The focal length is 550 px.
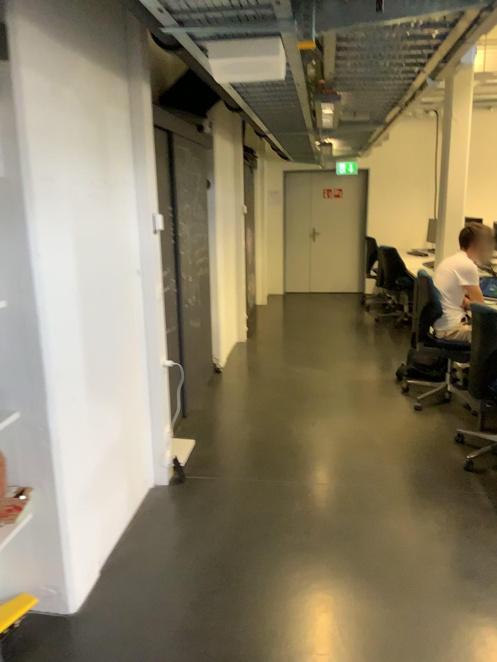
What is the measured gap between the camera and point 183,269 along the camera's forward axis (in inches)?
155

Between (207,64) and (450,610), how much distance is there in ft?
7.42

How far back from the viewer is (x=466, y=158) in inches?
179

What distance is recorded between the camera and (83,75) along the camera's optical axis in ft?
7.13

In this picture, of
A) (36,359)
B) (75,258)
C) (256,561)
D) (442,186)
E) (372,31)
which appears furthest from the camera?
(442,186)

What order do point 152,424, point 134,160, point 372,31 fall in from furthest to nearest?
point 152,424 → point 134,160 → point 372,31

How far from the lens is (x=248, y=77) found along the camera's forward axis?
222 cm

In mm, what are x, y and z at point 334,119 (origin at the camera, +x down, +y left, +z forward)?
(-1427, -602, 3846)

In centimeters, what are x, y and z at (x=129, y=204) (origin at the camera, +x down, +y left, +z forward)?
(-59, 58, 273)

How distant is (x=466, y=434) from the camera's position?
3510 millimetres

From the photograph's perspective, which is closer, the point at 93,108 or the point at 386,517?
the point at 93,108

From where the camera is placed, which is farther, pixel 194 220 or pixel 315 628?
pixel 194 220

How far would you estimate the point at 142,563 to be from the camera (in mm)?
2467

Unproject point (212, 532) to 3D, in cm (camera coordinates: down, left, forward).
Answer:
(102, 17, 269)

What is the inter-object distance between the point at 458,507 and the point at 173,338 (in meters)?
2.08

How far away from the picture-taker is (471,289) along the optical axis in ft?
13.1

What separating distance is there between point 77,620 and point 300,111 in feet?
9.38

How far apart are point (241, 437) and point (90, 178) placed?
210cm

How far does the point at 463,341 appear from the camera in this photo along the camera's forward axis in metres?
4.06

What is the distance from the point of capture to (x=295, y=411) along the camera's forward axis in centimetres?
421

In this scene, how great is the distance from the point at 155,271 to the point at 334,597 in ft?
5.79

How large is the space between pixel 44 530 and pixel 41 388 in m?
0.59

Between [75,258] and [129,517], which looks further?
[129,517]
